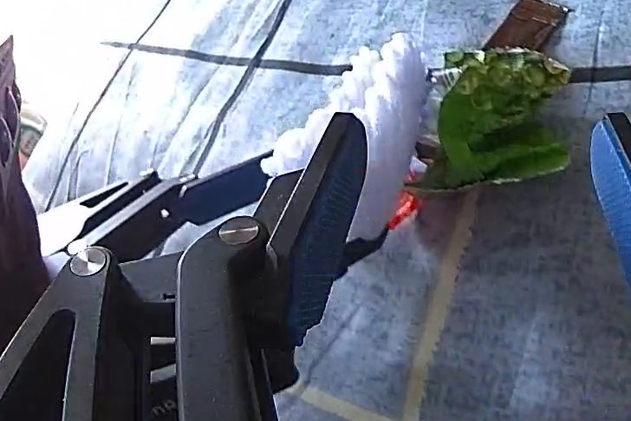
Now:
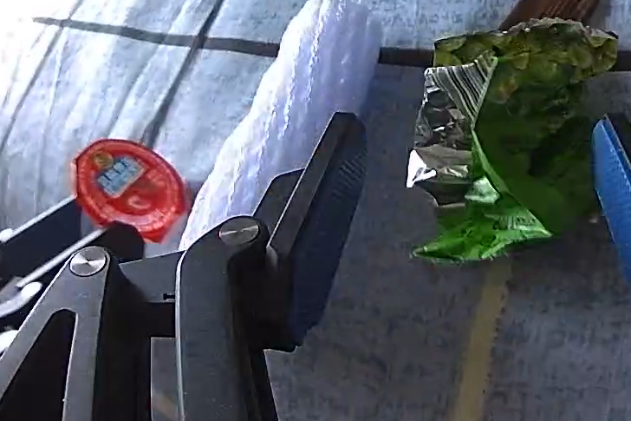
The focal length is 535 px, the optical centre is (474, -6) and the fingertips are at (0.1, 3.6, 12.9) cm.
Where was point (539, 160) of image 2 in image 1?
[494, 144]
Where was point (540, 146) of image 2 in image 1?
[495, 133]
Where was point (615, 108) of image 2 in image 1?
[557, 110]
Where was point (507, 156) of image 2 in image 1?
[470, 133]
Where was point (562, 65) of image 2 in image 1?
[515, 78]
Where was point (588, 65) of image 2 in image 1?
[540, 83]
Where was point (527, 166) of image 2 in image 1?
[484, 141]
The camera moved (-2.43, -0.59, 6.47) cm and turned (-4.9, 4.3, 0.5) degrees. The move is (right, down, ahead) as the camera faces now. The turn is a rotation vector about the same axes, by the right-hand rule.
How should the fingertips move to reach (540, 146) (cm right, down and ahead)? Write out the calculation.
Match in image 1: (495, 133)
Lens distortion: small
Without the rotation = (495, 133) rotated by (4.9, -4.3, -0.5) degrees = (456, 85)
Shift in x = 456 - 540 = -84 px
Pixels from centre = 456 - 474 = -18 px
Depth = (focal length * move right - pixels from centre * move ahead) / shift = (535 * (-2.43) - (-18) * 6.47) / (-84) = (-1300.05 - (-116.46)) / (-84) = -1183.59 / (-84) = 14.1 cm
Right of the camera = (x - centre x) * depth / focal length = (540 - 474) * 14.1 / 535 = 1.7 cm
Down from the camera = (y - centre y) * depth / focal length = (146 - (-6)) * 14.1 / 535 = 4.0 cm
From the fingertips = (right, down, depth) - fingertips = (1.7, 4.0, 14.1) - (0.1, 3.6, 12.9) = (1.6, 0.4, 1.2) cm
If I closed now, would that point be between the fingertips? maybe
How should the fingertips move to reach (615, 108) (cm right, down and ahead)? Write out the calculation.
Match in image 1: (557, 110)
Lens distortion: small
Without the rotation = (557, 110) rotated by (4.9, -4.3, -0.5) degrees = (516, 62)
Shift in x = 516 - 615 = -99 px
Pixels from centre = 516 - 474 = 42 px
Depth = (focal length * move right - pixels from centre * move ahead) / shift = (535 * (-2.43) - 42 * 6.47) / (-99) = (-1300.05 - 271.74) / (-99) = -1571.79 / (-99) = 15.9 cm
Right of the camera ~ 4.4 cm
Down from the camera ~ 3.5 cm
From the fingertips = (right, down, depth) - fingertips = (4.4, 3.5, 15.9) - (0.1, 3.6, 12.9) = (4.3, -0.1, 3.0) cm
If I closed now, would that point be between the fingertips? no
